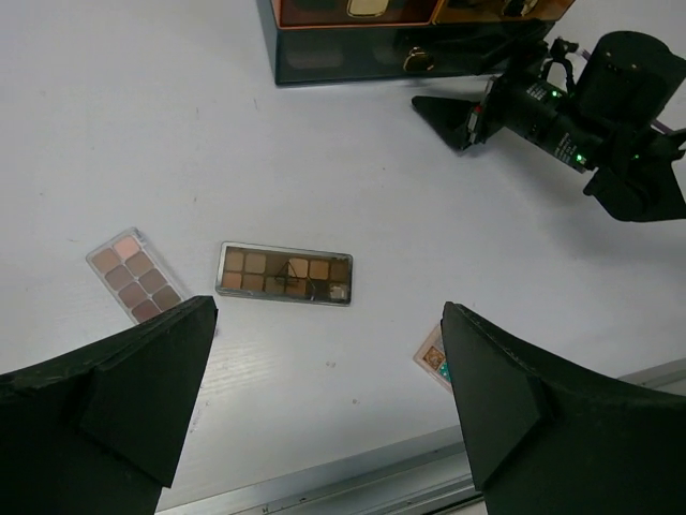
(1) A sideways reach starts at the brown eyeshadow palette at (253, 270) and ends at the square multicolour palette at (430, 356). Which image direction is that, right or left?
Solution: Right
(2) If you stood behind the camera looking the way it points, which hand would be on the side of the pink-toned palette at (127, 265): left or right?
Solution: Left
(3) Scanning the photo from top to bottom, which of the brown eyeshadow palette at (253, 270) or the square multicolour palette at (430, 356) would you reach last?
Solution: The square multicolour palette
(4) If a pointer moved straight across the picture from right to left, would it pass the square multicolour palette at (430, 356) before the pink-toned palette at (127, 265)?
Solution: Yes
